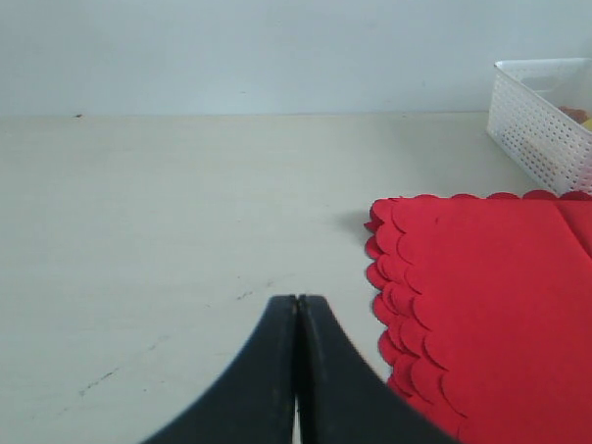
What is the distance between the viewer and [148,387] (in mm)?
329

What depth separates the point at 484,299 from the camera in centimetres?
38.1

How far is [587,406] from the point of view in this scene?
30.9cm

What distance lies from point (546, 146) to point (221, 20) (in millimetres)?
408

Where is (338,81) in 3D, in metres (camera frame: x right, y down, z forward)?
(0.059, -0.193, 0.658)

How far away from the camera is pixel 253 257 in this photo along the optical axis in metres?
0.435

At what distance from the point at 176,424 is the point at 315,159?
52.4 cm

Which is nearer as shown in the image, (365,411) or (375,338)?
(365,411)

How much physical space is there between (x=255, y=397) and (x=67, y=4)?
63.6 cm

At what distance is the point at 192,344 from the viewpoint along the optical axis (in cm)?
35.7

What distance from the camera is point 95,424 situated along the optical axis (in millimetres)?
308

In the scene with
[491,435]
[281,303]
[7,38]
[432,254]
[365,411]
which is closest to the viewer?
[365,411]

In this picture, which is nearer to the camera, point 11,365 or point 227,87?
point 11,365

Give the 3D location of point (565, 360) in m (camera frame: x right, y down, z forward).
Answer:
(0.184, 0.094, 0.338)

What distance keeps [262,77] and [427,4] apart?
231mm

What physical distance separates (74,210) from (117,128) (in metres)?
0.185

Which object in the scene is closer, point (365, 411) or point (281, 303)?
point (365, 411)

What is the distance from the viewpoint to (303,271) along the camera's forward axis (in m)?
0.420

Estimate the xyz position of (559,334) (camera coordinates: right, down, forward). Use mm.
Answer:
(189, 81, 354)

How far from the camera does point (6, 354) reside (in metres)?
0.349

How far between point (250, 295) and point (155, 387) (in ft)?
0.332

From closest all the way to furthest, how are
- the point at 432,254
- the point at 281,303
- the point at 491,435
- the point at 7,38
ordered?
the point at 281,303 → the point at 491,435 → the point at 432,254 → the point at 7,38

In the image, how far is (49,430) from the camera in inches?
12.01
